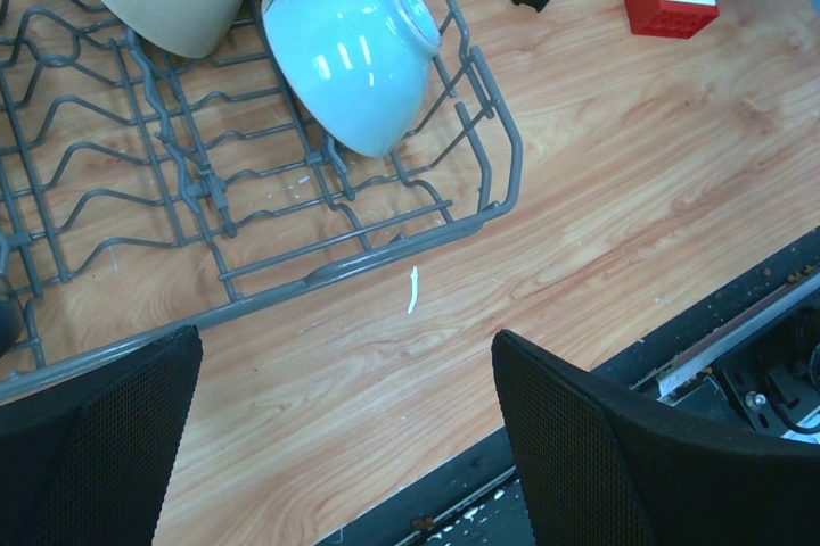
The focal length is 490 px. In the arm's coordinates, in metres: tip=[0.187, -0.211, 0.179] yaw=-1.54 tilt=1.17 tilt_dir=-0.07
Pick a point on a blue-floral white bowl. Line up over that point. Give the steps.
Blue-floral white bowl: pixel (355, 48)
Going straight down, the gripper lands at: (284, 379)
Offset right in the picture ≈ 0.017 m
Offset up in the picture ≈ 0.165 m
Picture right, in the arm's axes = (cos(yaw), sin(yaw)) = (cos(-1.54), sin(-1.54)) = (0.031, -1.000)
Picture up, in the arm's axes = (-sin(yaw), cos(yaw)) = (1.000, 0.031)
Move = offset right × picture right + offset up × picture up = 0.017 × (0.031, -1.000) + 0.165 × (1.000, 0.031) = (0.166, -0.012) m
New position = tip + move = (0.187, -0.211) + (0.166, -0.012) = (0.353, -0.223) m
Length of the move = √(0.166² + (-0.012)²) = 0.166 m
Lined up to begin with (within 0.02 m)? 0.166 ≥ 0.02, so no
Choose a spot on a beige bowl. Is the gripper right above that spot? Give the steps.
Beige bowl: pixel (185, 25)
Going straight down, the gripper lands at: (284, 379)
Offset right in the picture ≈ -0.075 m
Offset up in the picture ≈ 0.189 m
Picture right, in the arm's axes = (cos(yaw), sin(yaw)) = (cos(-1.54), sin(-1.54)) = (0.031, -1.000)
Picture up, in the arm's axes = (-sin(yaw), cos(yaw)) = (1.000, 0.031)
Move = offset right × picture right + offset up × picture up = -0.075 × (0.031, -1.000) + 0.189 × (1.000, 0.031) = (0.187, 0.081) m
New position = tip + move = (0.187, -0.211) + (0.187, 0.081) = (0.374, -0.130) m
Length of the move = √(0.187² + 0.081²) = 0.204 m
Lined up (within 0.02 m)? 0.204 ≥ 0.02, so no
